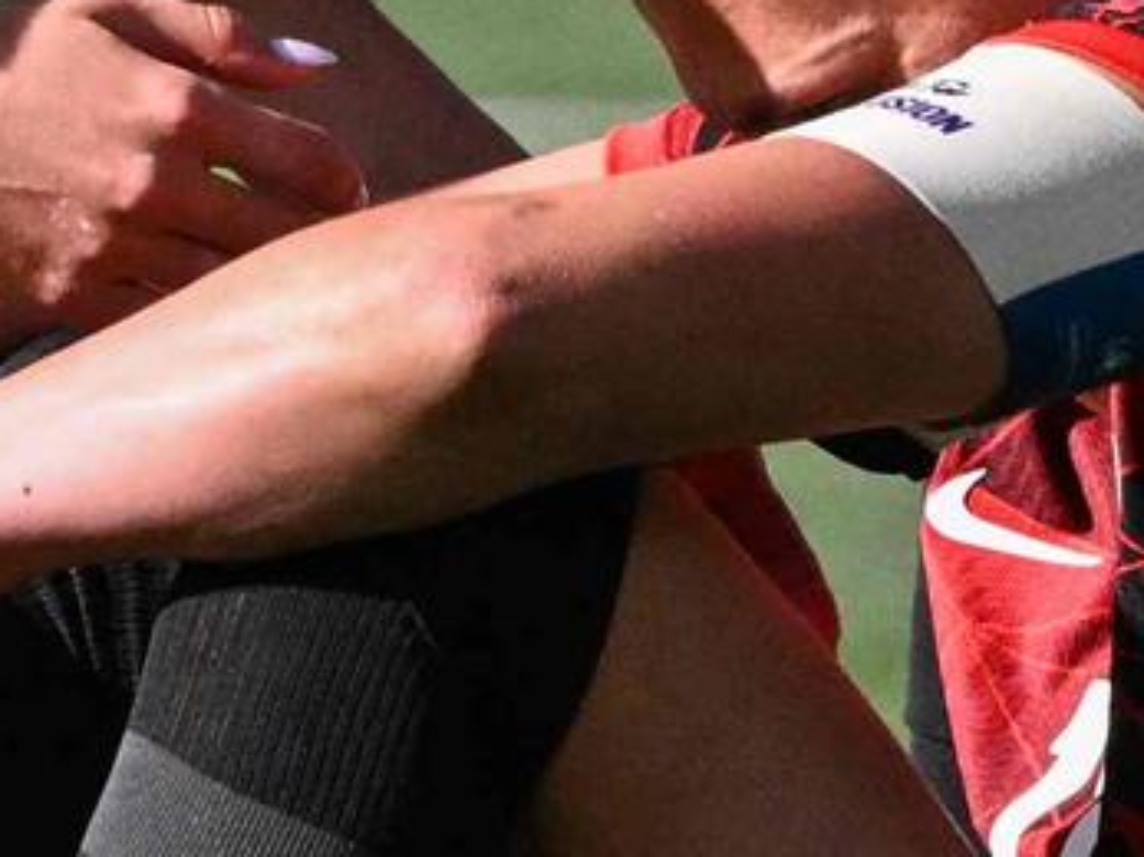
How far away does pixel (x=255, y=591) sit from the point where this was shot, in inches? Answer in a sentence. In camera coordinates, pixel (x=255, y=591) has a depth of 65.7in.
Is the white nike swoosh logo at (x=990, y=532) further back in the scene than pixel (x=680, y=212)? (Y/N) Y
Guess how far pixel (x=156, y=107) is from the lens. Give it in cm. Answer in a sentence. The camera is separated from pixel (x=156, y=107) by 181.1cm.
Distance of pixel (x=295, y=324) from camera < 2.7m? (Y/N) Y
